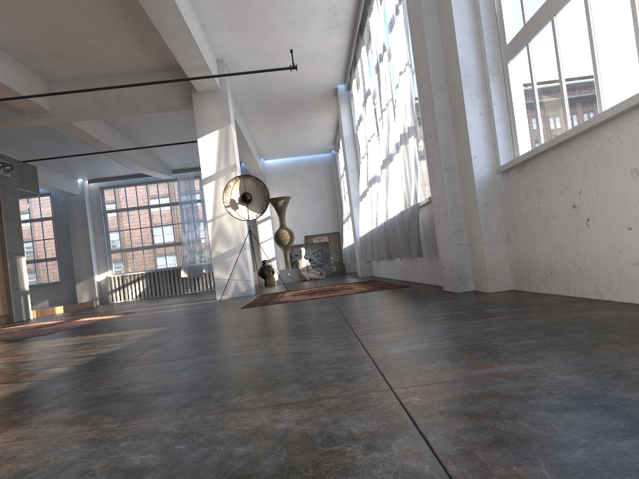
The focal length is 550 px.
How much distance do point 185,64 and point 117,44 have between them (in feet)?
3.74

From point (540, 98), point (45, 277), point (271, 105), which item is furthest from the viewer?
point (45, 277)

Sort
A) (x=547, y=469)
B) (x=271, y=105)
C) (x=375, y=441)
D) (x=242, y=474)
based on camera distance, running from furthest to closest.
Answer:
(x=271, y=105)
(x=375, y=441)
(x=242, y=474)
(x=547, y=469)

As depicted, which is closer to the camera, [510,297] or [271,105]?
[510,297]

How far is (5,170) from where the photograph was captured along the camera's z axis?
10952 mm

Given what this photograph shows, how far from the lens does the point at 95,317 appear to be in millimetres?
7885

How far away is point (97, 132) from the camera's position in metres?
11.3

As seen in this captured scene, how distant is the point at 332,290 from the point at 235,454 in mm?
6066

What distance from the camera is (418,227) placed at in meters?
5.59

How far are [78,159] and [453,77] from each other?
13321 mm

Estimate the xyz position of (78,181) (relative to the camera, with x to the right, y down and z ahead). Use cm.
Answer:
(-835, -222, 1743)

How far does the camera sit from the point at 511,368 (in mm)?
1490

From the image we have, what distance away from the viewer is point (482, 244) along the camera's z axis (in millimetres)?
3946

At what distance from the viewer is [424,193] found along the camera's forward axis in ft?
20.2

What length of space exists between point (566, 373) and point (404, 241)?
14.2 feet

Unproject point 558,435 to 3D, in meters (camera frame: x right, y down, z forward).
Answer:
(0.37, 0.32, 0.95)

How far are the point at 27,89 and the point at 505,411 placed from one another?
9.49m

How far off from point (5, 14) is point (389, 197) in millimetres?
5329

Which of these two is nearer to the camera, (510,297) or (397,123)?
(510,297)

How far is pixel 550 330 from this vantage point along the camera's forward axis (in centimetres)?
203

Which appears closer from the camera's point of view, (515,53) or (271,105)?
(515,53)

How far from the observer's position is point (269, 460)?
1006 mm

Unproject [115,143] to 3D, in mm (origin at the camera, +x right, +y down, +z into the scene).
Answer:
(-5099, -2419, 12392)
